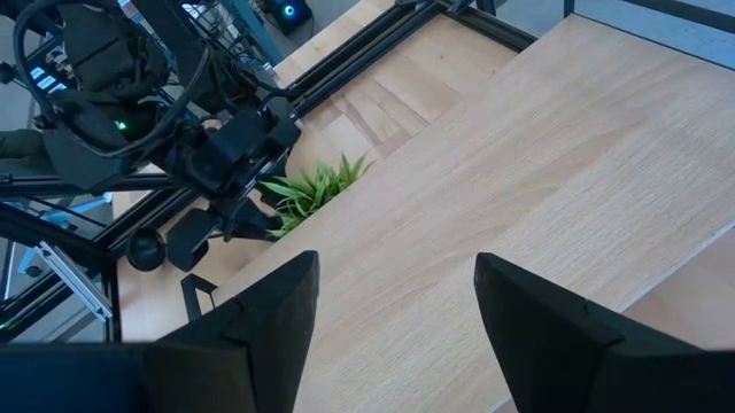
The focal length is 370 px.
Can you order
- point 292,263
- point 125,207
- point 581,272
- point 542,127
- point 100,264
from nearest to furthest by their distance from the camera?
1. point 292,263
2. point 581,272
3. point 542,127
4. point 100,264
5. point 125,207

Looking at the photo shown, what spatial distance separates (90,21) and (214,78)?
18.9 centimetres

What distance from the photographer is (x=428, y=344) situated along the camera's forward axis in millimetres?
236

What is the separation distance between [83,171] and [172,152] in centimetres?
6.8

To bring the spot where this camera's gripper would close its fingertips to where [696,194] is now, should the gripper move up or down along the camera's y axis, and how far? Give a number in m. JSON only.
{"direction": "up", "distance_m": 0.025}

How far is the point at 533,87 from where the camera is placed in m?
0.302

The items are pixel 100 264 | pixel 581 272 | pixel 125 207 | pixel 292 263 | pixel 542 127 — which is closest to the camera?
pixel 292 263

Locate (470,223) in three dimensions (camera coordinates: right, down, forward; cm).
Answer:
(7.4, 1.3, 26.6)

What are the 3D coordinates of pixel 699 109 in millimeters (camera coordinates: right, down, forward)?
(217, -62, 240)

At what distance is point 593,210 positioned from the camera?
236 millimetres

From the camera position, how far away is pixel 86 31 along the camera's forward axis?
12.84 inches

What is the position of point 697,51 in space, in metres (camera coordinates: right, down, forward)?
(0.232, -0.108, 0.259)

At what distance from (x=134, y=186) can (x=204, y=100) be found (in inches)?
7.27

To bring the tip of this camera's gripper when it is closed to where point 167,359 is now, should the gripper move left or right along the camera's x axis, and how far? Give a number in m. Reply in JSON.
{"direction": "left", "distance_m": 0.031}

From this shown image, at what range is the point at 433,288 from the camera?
0.253 metres

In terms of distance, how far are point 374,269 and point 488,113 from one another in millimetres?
158

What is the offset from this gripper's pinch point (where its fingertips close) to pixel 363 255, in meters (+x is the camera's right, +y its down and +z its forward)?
(-0.013, 0.020, 0.179)

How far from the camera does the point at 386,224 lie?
0.292 meters

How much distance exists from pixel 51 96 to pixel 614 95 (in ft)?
1.417

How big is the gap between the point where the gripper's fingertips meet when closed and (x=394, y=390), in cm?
15.4

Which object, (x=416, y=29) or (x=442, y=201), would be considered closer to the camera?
(x=442, y=201)

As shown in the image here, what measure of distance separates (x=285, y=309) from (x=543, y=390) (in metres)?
0.054

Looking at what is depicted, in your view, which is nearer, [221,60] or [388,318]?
[388,318]

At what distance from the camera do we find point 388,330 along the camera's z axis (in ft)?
0.820

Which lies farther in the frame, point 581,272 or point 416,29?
point 416,29

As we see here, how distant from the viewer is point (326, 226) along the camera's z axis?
314 millimetres

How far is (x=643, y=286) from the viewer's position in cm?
20.6
